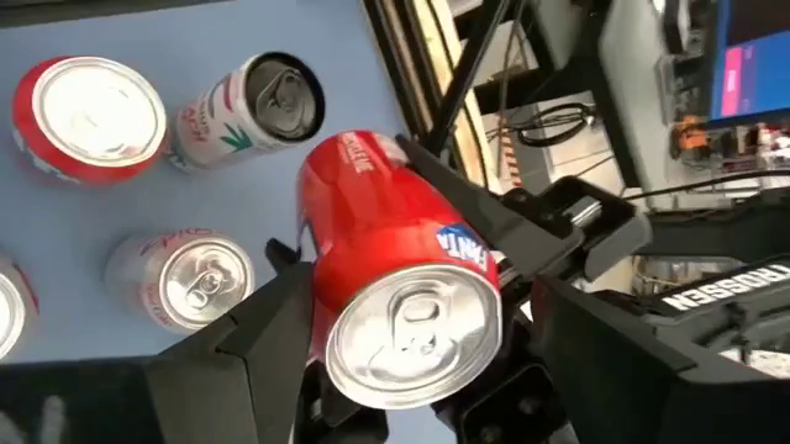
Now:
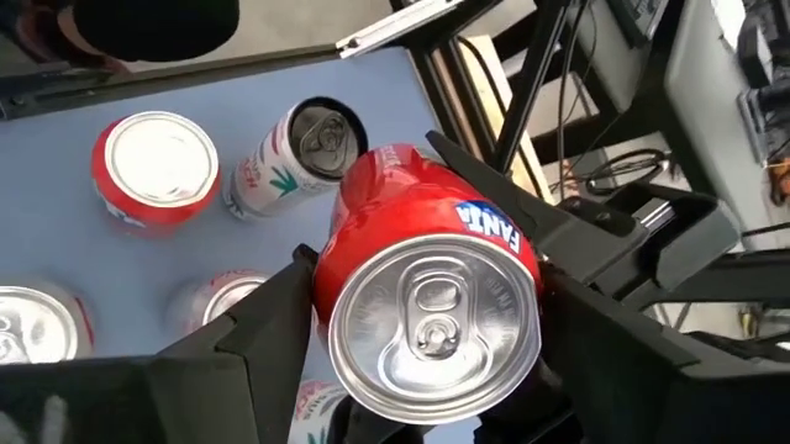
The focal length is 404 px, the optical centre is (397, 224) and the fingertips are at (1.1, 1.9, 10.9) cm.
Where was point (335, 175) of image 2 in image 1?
[292, 136]
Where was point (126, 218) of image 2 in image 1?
[59, 175]
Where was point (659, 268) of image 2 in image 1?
[587, 263]
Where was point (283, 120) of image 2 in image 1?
[237, 74]
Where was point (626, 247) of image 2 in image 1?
[564, 247]
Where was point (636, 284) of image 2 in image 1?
[568, 274]
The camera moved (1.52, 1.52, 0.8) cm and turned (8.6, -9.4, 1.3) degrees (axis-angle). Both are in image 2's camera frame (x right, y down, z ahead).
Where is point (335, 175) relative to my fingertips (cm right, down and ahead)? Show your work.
Match in image 1: (292, 136)
Lens distortion: small
Without the rotation = (292, 136) rotated by (-8.6, 9.4, -1.3) degrees = (361, 201)
Parallax in x = 361 - 335 = 26 px
Pixels from centre = 361 - 397 = -36 px
Depth = (focal length * move right - pixels from centre * move ahead) / parallax = (404 * 1.52 - (-36) * 0.8) / 26 = (614.08 - (-28.8)) / 26 = 642.88 / 26 = 24.7 cm
Right of the camera = (x - centre x) * depth / focal length = (335 - 397) * 24.7 / 404 = -3.8 cm
Down from the camera = (y - centre y) * depth / focal length = (175 - 224) * 24.7 / 404 = -3.0 cm
From the fingertips = (right, down, depth) - fingertips = (-3.8, -3.0, 24.7) - (1.1, 1.9, 10.9) = (-4.9, -4.9, 13.8) cm
Between the fingers? no
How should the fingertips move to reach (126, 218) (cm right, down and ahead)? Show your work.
Match in image 1: (59, 175)
Lens distortion: small
Without the rotation = (59, 175) rotated by (-8.6, 9.4, -1.3) degrees = (160, 244)
Parallax in x = 160 - 126 = 34 px
Pixels from centre = 160 - 397 = -237 px
Depth = (focal length * move right - pixels from centre * move ahead) / parallax = (404 * 1.52 - (-237) * 0.8) / 34 = (614.08 - (-189.6)) / 34 = 803.68 / 34 = 23.6 cm
Right of the camera ~ -16.0 cm
Down from the camera ~ -0.3 cm
From the fingertips = (right, down, depth) - fingertips = (-16.0, -0.3, 23.6) - (1.1, 1.9, 10.9) = (-17.1, -2.2, 12.7) cm
Between the fingers? no
